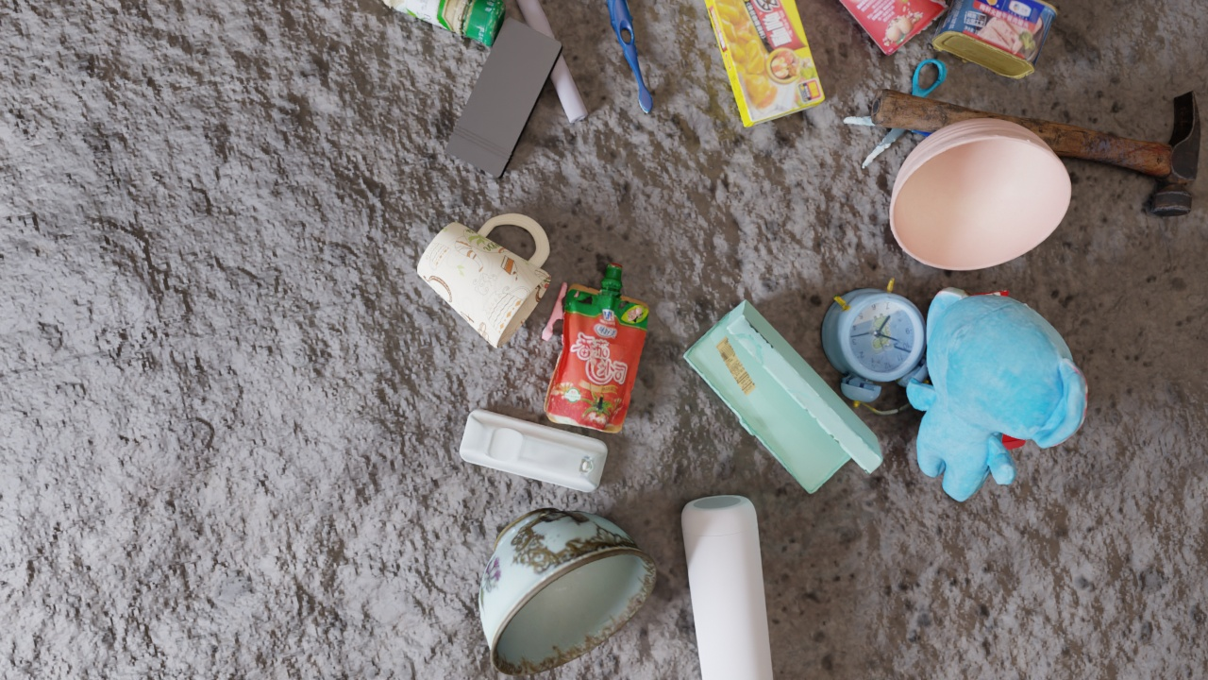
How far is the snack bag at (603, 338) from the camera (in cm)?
79.9
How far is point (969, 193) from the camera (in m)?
0.751
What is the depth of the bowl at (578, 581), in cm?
75.9
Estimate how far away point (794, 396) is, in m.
0.769
